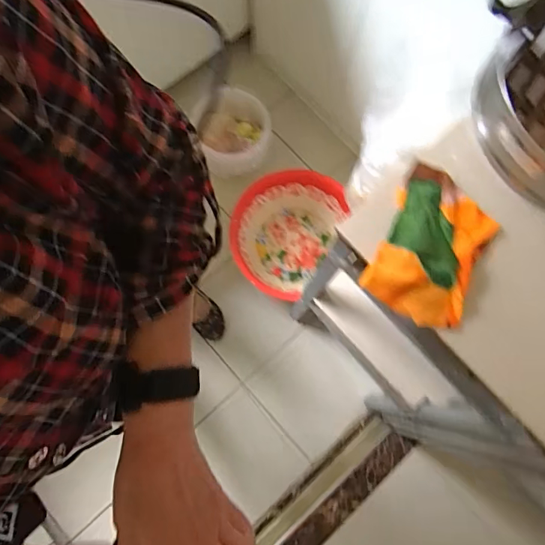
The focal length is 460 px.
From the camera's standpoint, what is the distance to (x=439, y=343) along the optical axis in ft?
2.007

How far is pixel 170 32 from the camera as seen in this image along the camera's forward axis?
1.160m

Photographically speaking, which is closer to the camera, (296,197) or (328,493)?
(328,493)

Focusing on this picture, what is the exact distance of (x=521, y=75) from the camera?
0.636m

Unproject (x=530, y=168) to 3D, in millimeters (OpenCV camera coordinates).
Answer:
(318, -128, 567)

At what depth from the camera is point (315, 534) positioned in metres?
1.227

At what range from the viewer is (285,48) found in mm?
1435

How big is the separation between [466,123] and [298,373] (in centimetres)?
83.3

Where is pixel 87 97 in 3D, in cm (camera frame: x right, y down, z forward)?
(-9.2, -8.7, 22.9)

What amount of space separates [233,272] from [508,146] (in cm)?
85.5

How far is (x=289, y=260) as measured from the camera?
53.83 inches

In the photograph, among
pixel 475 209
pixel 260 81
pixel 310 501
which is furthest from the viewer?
pixel 260 81

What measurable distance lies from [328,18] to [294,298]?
77.6cm

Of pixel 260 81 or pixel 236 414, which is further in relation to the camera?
pixel 260 81

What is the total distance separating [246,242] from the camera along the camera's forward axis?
1401 mm

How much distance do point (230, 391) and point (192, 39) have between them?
0.947 meters

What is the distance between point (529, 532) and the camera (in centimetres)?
136.9

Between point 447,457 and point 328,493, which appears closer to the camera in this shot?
point 328,493

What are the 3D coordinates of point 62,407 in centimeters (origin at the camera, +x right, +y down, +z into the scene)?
(-14.1, 9.1, 30.9)

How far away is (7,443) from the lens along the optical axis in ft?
0.920

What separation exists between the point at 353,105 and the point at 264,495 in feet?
3.816

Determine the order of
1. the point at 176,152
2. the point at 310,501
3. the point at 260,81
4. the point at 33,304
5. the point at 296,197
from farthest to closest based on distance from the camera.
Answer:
the point at 260,81 > the point at 296,197 > the point at 310,501 > the point at 176,152 > the point at 33,304

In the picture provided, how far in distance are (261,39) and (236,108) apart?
284 millimetres
